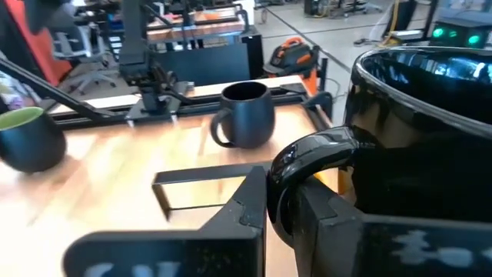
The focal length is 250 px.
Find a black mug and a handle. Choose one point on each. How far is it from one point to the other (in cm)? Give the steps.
Black mug: at (244, 116), depth ~ 43.2 cm
Handle: at (224, 111), depth ~ 43.5 cm
Difference in the image plane ~ 3.5 cm
Depth difference = 43.5 - 43.2 = 0.3 cm
Straight-line distance = sqrt(difference in the image plane**2 + depth difference**2) = sqrt(3.5**2 + 0.3**2) = 3.5 cm
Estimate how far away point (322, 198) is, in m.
0.08
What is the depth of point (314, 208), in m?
0.07
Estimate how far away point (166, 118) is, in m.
0.61
